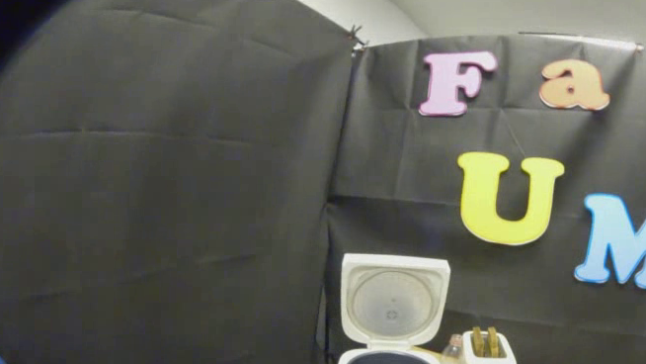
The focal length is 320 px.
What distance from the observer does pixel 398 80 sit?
130.1cm

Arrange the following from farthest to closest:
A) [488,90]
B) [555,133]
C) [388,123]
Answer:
1. [388,123]
2. [488,90]
3. [555,133]

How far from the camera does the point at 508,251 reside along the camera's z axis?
85.1 cm

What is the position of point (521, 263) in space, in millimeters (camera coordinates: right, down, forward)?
(620, 275, 817)

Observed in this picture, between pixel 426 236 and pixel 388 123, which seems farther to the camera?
pixel 388 123

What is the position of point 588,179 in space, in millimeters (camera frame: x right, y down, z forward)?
(795, -61, 724)

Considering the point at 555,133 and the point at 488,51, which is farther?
the point at 488,51

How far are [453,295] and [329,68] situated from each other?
3.912 ft

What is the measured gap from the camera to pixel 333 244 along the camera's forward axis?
129.7 cm

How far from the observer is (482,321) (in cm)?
85.8

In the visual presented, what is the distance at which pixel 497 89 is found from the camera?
3.285 feet

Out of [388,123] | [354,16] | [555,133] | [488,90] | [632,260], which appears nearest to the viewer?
[632,260]

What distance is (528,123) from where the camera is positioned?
89.6cm

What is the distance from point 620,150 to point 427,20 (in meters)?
3.019

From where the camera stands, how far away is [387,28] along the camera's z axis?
2.661m

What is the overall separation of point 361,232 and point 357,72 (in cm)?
87.5

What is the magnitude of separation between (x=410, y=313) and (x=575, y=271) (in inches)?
22.10

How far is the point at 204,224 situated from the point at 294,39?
2.887 feet

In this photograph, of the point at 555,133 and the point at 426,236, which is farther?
the point at 426,236

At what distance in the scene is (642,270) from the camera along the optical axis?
1.762ft

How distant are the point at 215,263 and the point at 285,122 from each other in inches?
24.02

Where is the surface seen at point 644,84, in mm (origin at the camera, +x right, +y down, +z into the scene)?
(1003, -497, 611)

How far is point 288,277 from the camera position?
112.1cm
